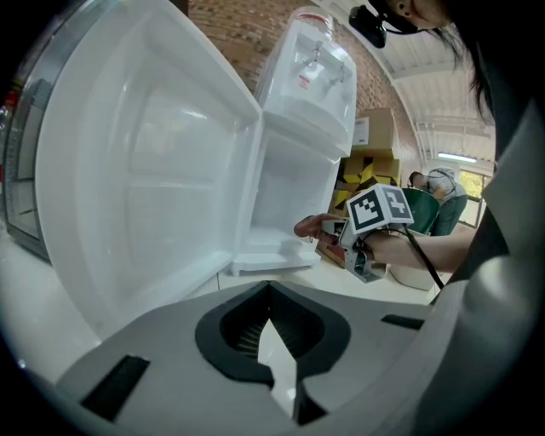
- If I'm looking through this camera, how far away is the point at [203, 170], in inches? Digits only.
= 7.5
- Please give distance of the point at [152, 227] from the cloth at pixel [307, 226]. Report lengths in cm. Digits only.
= 33.3
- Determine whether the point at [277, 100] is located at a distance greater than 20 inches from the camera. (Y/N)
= N.
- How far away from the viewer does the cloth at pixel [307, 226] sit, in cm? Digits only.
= 34.6
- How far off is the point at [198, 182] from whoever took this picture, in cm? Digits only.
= 18.9
